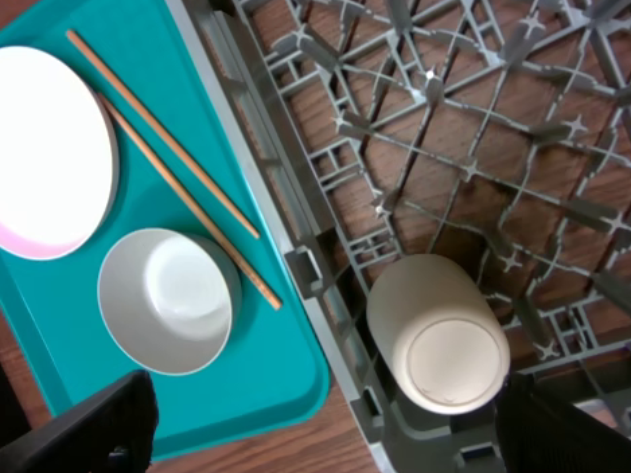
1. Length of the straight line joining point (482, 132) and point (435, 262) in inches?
Roughly 3.9 in in a straight line.
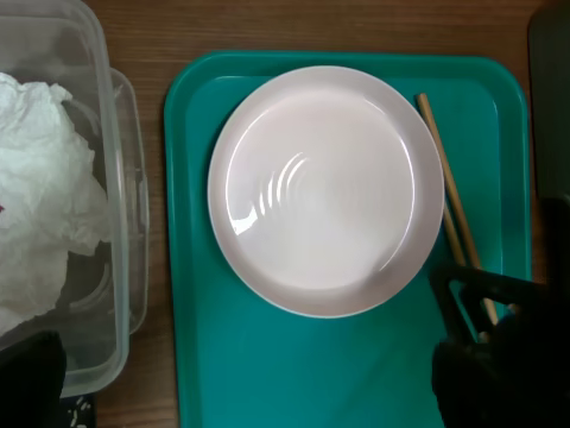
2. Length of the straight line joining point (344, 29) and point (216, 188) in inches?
Roughly 6.7 in in a straight line.
